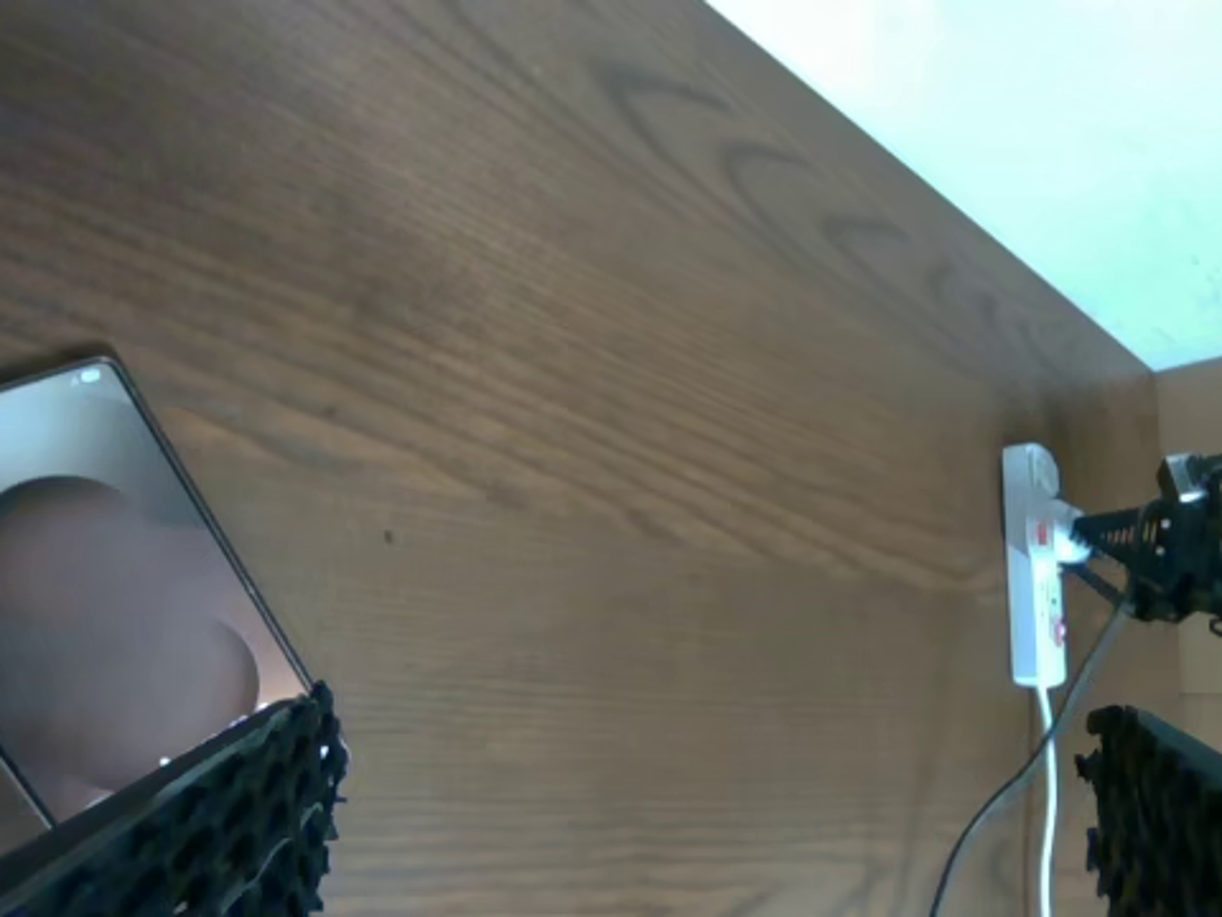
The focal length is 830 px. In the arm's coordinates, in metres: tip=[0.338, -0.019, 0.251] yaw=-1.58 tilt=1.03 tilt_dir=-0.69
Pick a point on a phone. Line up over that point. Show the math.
Phone: pixel (105, 648)
Going straight down, the gripper lands at: (163, 708)
Gap right in the image ≈ -0.018 m
Gap up in the image ≈ 0.018 m
Image right, in the arm's axes = (cos(yaw), sin(yaw)) = (cos(-1.58), sin(-1.58)) = (-0.009, -1.000)
Image up, in the arm's axes = (-sin(yaw), cos(yaw)) = (1.000, -0.009)
Move = gap right * image right + gap up * image up = -0.018 * (-0.009, -1.000) + 0.018 * (1.000, -0.009) = (0.018, 0.018) m
Target = tip + move = (0.338, -0.019) + (0.018, 0.018) = (0.356, -0.001) m
Length of the move = sqrt(0.018^2 + 0.018^2) = 0.025 m
Already lined up (within 0.02 m)? 0.025 >= 0.02, so no
